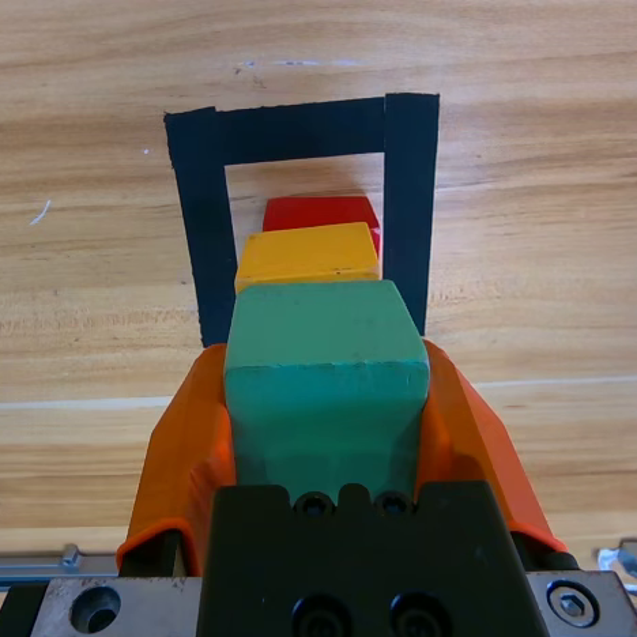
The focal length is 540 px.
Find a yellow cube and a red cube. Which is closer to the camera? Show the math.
Yellow cube: at (306, 255), depth: about 15.5 cm
Red cube: at (320, 211), depth: about 20.6 cm
Depths: 15.5 < 20.6
Answer: yellow cube
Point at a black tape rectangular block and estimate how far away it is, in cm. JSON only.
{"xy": [411, 177], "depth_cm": 21.0}
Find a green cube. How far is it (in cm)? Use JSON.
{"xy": [323, 374], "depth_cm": 11.1}
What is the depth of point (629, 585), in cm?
32.5
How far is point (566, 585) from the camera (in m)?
0.07
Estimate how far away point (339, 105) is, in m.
0.20
